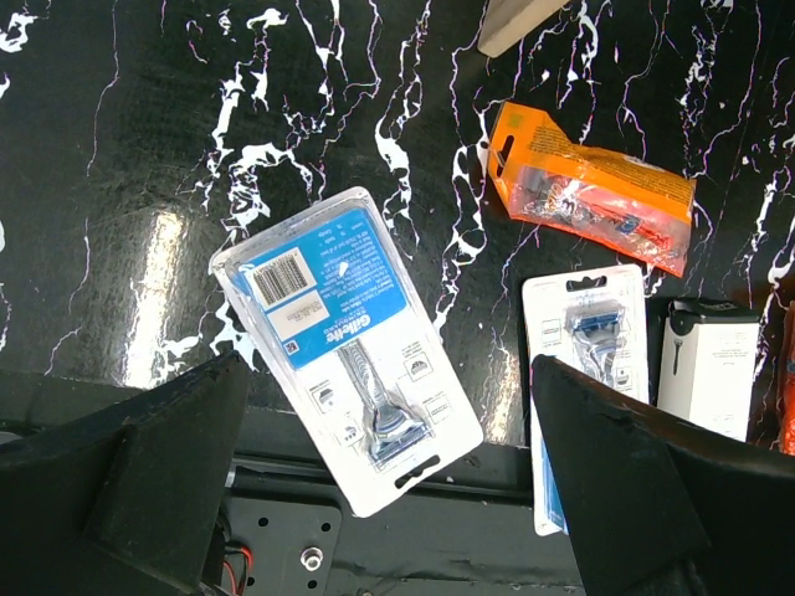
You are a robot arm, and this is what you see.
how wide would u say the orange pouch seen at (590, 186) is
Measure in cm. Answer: roughly 5.8 centimetres
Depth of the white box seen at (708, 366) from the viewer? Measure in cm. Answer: roughly 35.0 centimetres
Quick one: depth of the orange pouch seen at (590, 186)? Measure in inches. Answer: roughly 12.4 inches
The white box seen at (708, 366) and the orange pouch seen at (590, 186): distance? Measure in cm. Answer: roughly 16.3 centimetres
